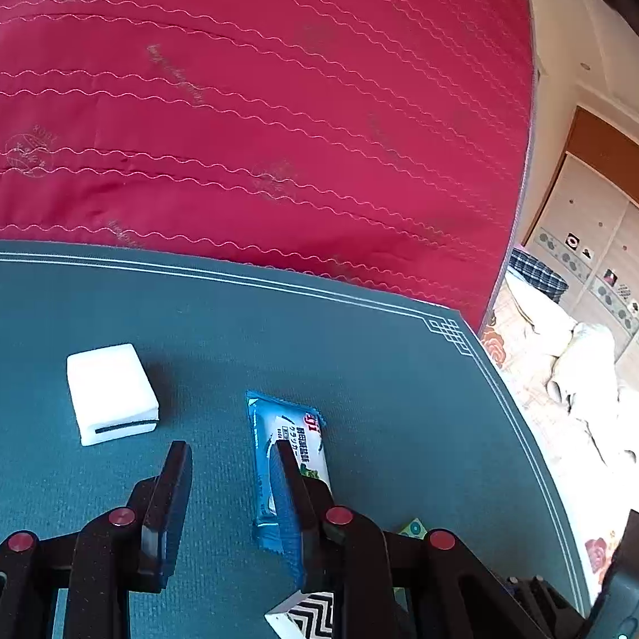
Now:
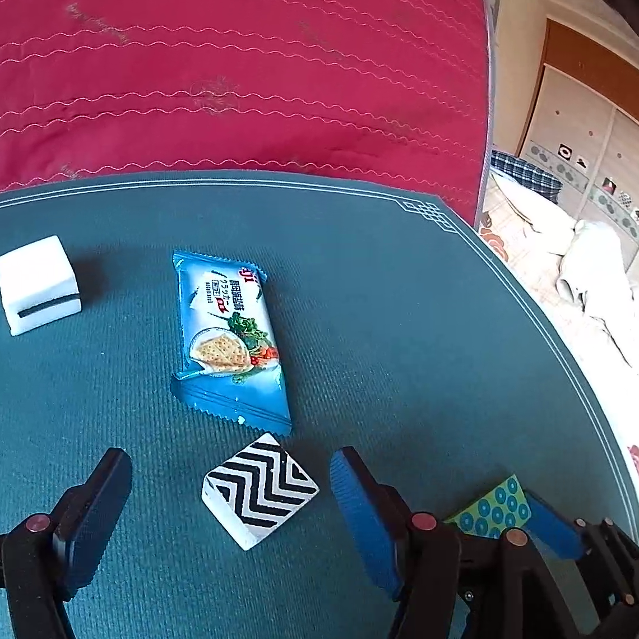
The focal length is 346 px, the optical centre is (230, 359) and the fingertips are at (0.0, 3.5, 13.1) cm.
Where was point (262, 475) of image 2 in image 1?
[324, 611]
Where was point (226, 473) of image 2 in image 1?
[301, 610]
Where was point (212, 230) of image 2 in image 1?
[268, 348]
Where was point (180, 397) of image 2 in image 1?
[256, 539]
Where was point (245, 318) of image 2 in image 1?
[310, 470]
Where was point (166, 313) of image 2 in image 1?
[236, 444]
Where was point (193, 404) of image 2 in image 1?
[266, 545]
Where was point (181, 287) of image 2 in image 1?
[256, 430]
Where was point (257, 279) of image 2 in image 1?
[318, 427]
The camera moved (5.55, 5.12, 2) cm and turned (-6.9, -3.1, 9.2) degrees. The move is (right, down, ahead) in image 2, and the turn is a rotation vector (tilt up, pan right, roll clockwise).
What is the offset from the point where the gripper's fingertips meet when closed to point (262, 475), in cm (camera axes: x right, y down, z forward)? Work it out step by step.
Match in image 1: (324, 611)
Lens distortion: too large to triangulate
Estimated depth ~ 11.8 cm
Right of the camera ~ 1.1 cm
Down from the camera ~ 4.2 cm
Offset = (right, down, depth) - fingertips = (1.1, 4.2, 11.8) - (0.0, 3.5, 13.1) = (1.1, 0.7, -1.3) cm
If I closed now, would that point be between the fingertips? yes
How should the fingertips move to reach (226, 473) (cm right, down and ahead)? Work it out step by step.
Match in image 1: (301, 610)
Lens distortion: too large to triangulate
Estimated depth ~ 11.6 cm
Right of the camera ~ -0.1 cm
Down from the camera ~ 4.0 cm
Offset = (right, down, depth) - fingertips = (-0.1, 4.0, 11.6) - (0.0, 3.5, 13.1) = (-0.1, 0.5, -1.5) cm
If I closed now, would that point be between the fingertips? yes
